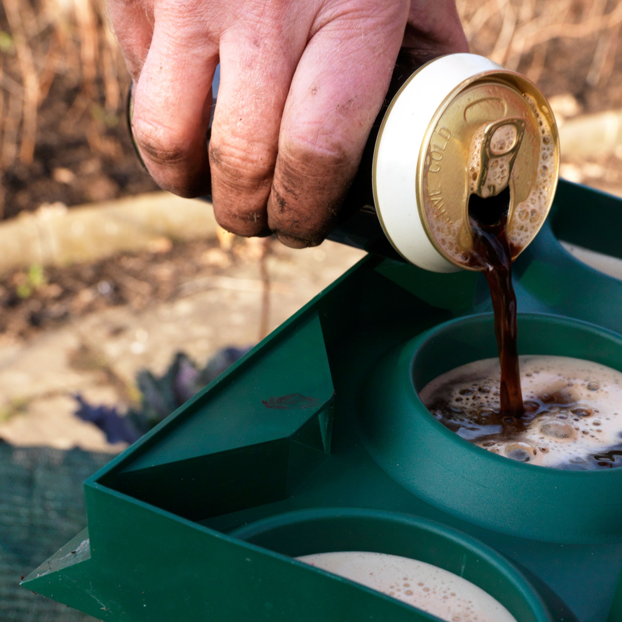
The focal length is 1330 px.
### Along the viewing direction, how far away is the gold can lid? Roughly is fine. Use a full sentence.
From where the picture was taken, the gold can lid is about 352 mm away.

### how far away is the green plastic slug trap seen at (x=551, y=548) from the gold can lid seen at (x=487, y=162)
Roughly is fine. Use a full sentence.
The 3D distance between the gold can lid seen at (x=487, y=162) and the green plastic slug trap seen at (x=551, y=548) comes to 103 mm.

### Checking: how far is the circular beer well seen at (x=524, y=481) from my camera right now? Roughly is fine. Use a full sentence.
The camera is separated from the circular beer well seen at (x=524, y=481) by 354 mm.

### Before I go further, how long is the gold can lid? Roughly is fine. Use a full sentence.
The maximum extent of the gold can lid is roughly 53 mm.

